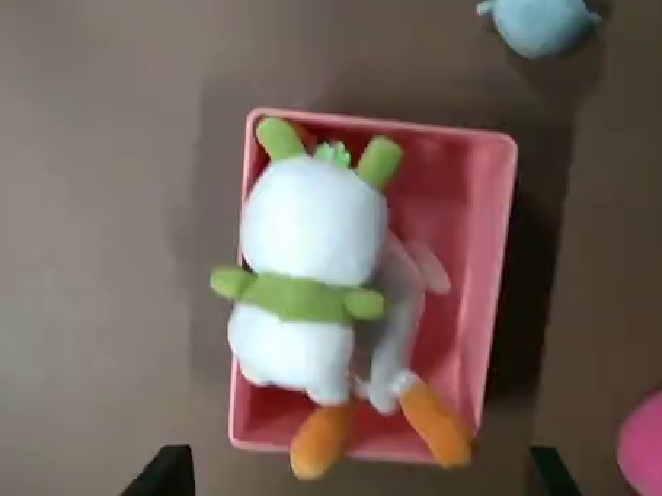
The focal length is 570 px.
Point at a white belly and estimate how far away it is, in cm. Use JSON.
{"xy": [303, 357], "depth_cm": 47.0}
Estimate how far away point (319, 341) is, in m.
0.470
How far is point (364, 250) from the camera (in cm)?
48.6
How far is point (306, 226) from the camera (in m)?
0.469
